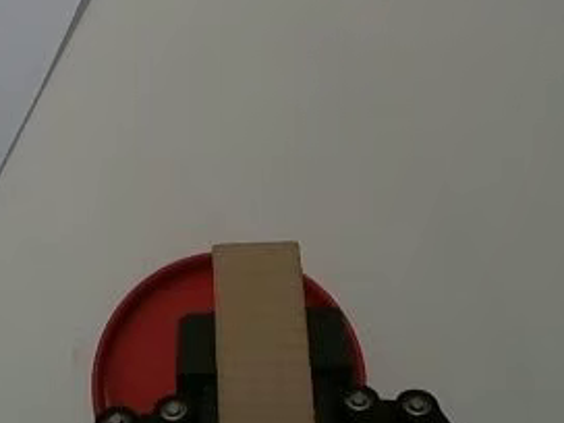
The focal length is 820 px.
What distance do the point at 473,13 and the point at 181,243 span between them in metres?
0.131

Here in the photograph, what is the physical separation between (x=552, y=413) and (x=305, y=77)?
11.9 centimetres

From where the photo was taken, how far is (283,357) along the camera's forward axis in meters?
0.161

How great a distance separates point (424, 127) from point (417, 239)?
0.039 metres

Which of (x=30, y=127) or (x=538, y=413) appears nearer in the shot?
(x=538, y=413)

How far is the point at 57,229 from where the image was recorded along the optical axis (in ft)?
0.741

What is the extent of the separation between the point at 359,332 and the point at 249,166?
58mm

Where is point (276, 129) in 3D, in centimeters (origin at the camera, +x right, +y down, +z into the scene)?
(-0.2, -2.5, 24.9)

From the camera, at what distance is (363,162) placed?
0.247m

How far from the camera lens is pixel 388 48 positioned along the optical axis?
0.878ft

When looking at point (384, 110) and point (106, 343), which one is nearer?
point (106, 343)

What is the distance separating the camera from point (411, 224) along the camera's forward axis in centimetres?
23.9

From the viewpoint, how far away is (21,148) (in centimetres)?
23.7

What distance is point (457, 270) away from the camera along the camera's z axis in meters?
0.234

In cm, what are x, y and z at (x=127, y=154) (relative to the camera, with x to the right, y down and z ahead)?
(-4.6, -1.7, 24.0)

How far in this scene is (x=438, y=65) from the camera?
0.266 meters

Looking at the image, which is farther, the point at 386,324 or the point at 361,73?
the point at 361,73

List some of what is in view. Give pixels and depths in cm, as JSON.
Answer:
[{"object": "stamp", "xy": [260, 351], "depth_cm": 16.1}]
